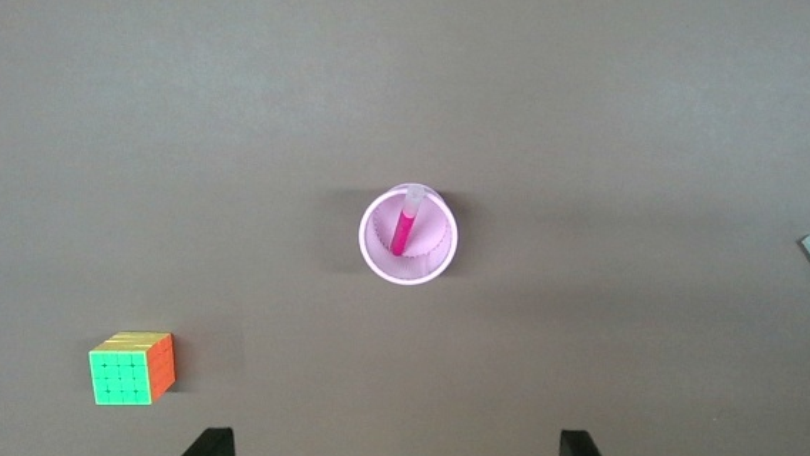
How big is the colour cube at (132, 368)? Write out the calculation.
Physical size ≈ 7.8 cm
Edges: (132, 332), (132, 403)
Size in pixels = 403 - 332 = 71 px
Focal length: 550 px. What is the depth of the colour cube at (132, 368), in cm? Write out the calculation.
Distance = focal length · physical size / size in pixels = 550 · 7.8 / 71 = 60.4 cm
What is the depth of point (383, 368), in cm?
63.7
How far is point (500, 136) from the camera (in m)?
0.58
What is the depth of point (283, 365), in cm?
63.5
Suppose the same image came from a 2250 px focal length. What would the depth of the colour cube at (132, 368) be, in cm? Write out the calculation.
Distance = focal length · physical size / size in pixels = 2250 · 7.8 / 71 = 247.2 cm
